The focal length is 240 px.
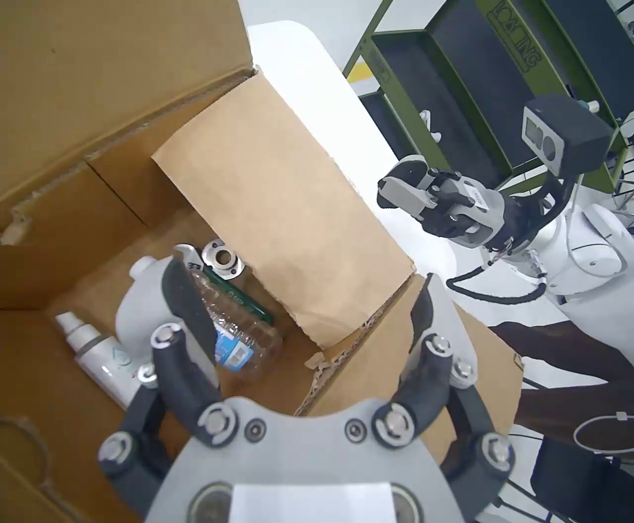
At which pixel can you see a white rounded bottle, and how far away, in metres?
[139,301], 0.086 metres

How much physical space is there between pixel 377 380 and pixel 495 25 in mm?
775

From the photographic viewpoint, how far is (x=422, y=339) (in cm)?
8.5

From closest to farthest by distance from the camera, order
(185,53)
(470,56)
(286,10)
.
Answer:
(185,53) < (470,56) < (286,10)

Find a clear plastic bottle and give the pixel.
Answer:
[242,336]

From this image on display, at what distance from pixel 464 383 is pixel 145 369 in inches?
4.18

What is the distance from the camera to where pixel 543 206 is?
0.22 metres

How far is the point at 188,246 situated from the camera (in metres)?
0.30

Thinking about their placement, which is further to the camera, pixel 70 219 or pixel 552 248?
pixel 552 248

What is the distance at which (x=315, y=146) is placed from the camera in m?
0.21

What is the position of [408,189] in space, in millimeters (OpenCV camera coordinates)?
(95, -71, 225)

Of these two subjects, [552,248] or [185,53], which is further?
[552,248]

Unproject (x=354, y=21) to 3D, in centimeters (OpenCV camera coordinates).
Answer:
(28.4, -152.6, 139.5)

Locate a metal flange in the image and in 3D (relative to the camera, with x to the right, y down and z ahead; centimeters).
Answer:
(221, 257), at (-11.9, -0.8, 32.1)

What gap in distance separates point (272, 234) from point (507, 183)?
1092 mm

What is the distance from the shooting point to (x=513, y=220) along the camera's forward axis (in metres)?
0.23

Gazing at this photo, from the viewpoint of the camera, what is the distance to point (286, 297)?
0.20 metres

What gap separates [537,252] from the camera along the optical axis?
23.6 centimetres

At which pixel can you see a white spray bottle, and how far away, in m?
[95,351], 0.230 m

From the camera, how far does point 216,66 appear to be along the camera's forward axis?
0.17 metres

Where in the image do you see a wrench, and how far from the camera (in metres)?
[239,296], 0.318 metres

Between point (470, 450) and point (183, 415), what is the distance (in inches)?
3.14
